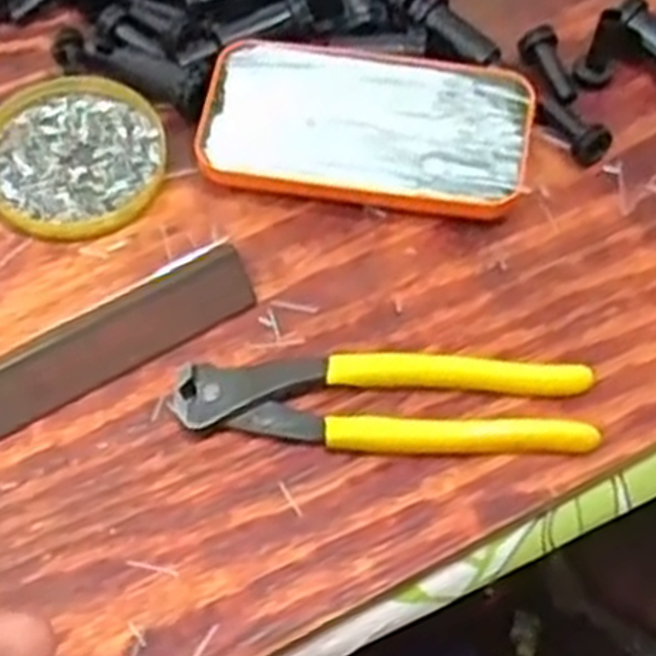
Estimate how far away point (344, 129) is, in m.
0.496
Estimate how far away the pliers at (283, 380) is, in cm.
45.3
